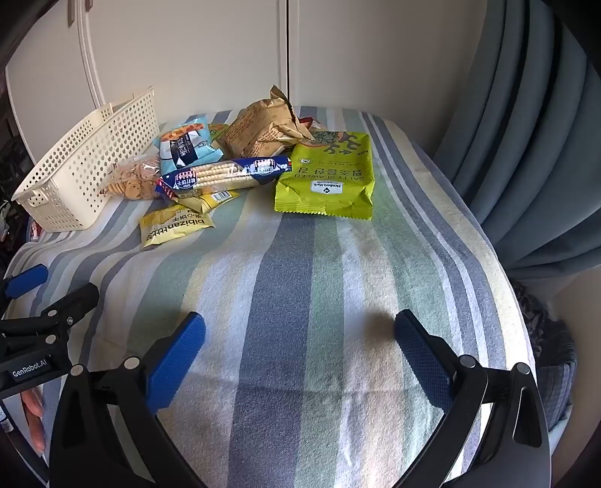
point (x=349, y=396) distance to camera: 3.4 inches
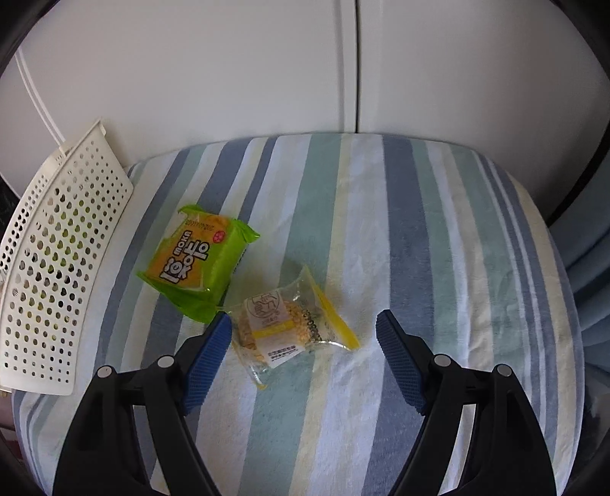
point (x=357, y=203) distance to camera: 6.8 inches
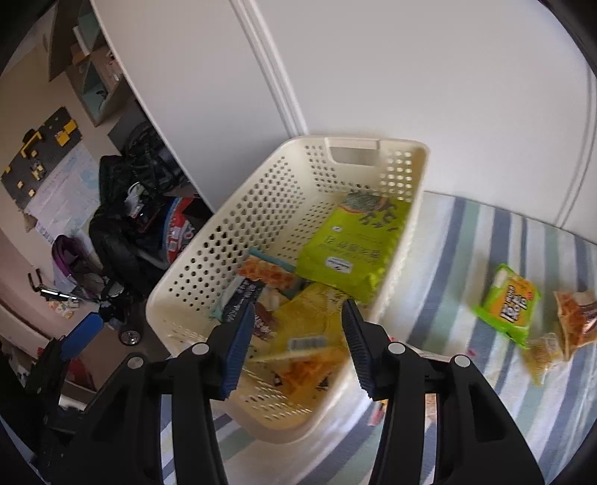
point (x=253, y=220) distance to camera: 10.6 inches
